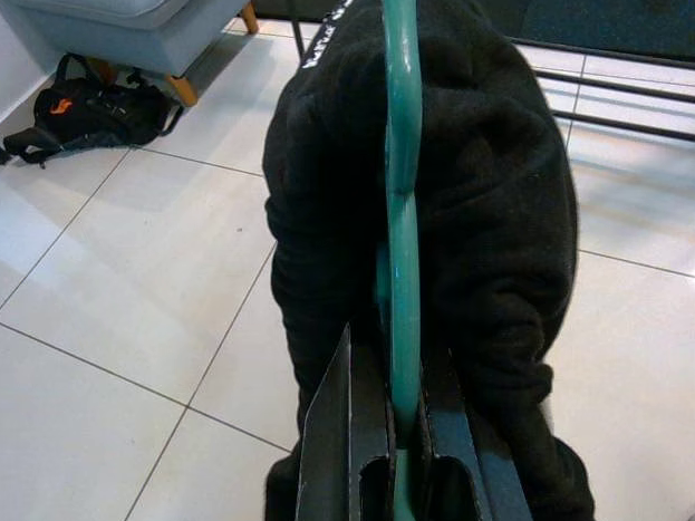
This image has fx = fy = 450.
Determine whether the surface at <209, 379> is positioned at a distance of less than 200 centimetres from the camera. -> yes
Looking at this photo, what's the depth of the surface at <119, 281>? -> about 97.9 centimetres
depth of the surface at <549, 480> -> about 8.8 centimetres
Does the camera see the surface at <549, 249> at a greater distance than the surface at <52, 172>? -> no
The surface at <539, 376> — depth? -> about 9.0 centimetres
